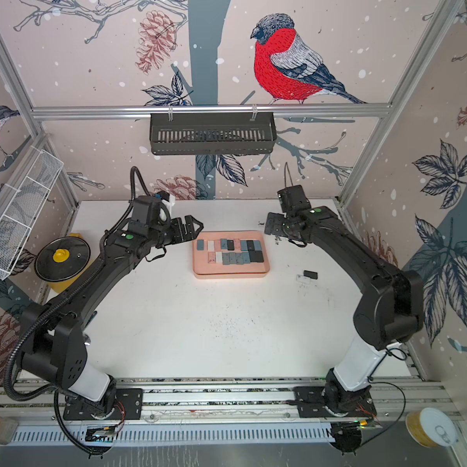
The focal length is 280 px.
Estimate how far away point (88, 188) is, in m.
1.22
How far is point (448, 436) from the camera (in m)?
0.65
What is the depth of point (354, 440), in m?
0.71
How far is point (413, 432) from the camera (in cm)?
69.1
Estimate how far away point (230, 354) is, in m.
0.84
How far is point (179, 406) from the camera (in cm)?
75.6
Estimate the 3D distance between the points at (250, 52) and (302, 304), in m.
0.80
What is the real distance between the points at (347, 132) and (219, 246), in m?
0.62
